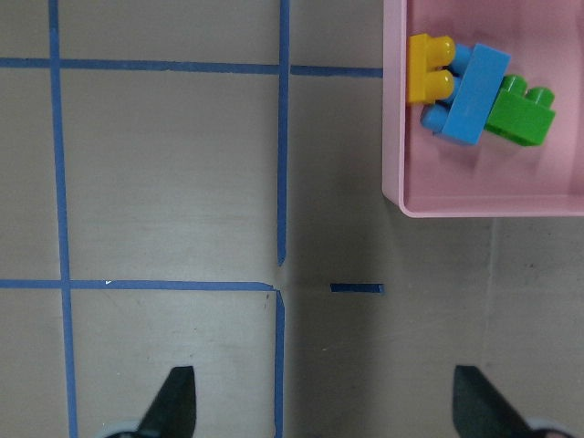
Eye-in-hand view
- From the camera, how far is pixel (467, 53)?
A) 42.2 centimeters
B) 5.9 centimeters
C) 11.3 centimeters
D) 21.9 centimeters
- A) 42.2 centimeters
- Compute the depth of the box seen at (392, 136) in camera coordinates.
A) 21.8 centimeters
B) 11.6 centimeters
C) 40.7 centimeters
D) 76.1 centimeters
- C) 40.7 centimeters
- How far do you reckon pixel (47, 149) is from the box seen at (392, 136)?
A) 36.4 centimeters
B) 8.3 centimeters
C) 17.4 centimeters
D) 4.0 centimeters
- A) 36.4 centimeters
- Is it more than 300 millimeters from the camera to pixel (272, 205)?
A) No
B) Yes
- B) Yes
